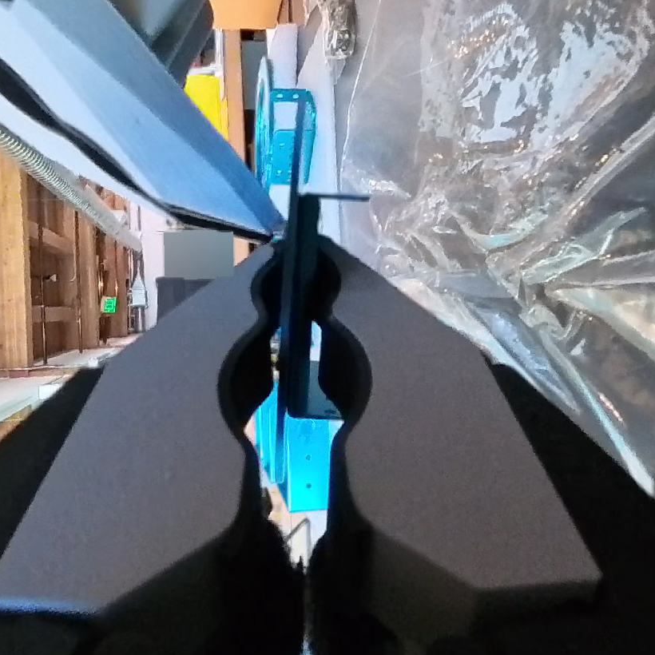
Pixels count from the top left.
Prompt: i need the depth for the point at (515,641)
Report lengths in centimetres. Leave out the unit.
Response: 6.3

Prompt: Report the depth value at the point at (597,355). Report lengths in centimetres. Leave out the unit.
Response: 13.3

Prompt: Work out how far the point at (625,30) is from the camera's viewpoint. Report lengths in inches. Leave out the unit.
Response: 4.7

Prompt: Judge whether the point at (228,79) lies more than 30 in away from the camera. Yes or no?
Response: yes

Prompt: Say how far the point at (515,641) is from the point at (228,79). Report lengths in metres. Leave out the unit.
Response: 1.298

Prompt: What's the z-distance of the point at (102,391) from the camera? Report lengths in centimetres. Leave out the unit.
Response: 9.0

